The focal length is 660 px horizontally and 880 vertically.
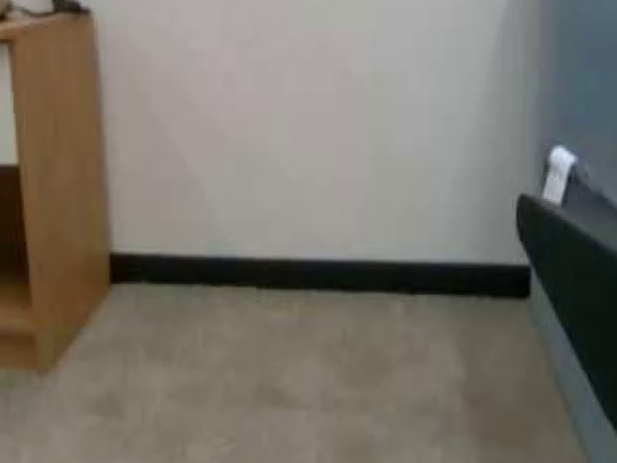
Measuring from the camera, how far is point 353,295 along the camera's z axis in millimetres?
1311

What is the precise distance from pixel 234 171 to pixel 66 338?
39.8cm

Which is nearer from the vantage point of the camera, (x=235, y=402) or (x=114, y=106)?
(x=235, y=402)

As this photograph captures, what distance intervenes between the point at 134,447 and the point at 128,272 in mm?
483

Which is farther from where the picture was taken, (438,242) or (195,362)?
(438,242)

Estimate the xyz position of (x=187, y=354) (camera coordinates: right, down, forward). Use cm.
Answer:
(-20.9, 15.7, 112.5)

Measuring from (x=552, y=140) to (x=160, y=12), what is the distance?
703 mm

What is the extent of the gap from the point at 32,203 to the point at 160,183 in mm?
336

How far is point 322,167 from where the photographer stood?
127.3 cm

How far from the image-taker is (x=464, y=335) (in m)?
1.181

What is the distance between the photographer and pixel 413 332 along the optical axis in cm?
118.7

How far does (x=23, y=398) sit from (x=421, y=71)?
2.629 ft

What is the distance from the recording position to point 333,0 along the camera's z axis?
3.935ft

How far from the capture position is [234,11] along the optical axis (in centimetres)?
121.7

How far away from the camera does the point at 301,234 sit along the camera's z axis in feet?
4.287

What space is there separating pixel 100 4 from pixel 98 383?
0.557 m

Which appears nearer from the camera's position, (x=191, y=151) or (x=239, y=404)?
(x=239, y=404)

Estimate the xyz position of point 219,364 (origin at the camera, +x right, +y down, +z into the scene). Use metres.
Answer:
(-0.149, 0.165, 1.095)

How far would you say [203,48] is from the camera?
123.6cm

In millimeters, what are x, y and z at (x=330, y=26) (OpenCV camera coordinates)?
(38, -284, 1210)

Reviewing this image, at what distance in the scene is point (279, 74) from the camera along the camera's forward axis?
4.058 feet
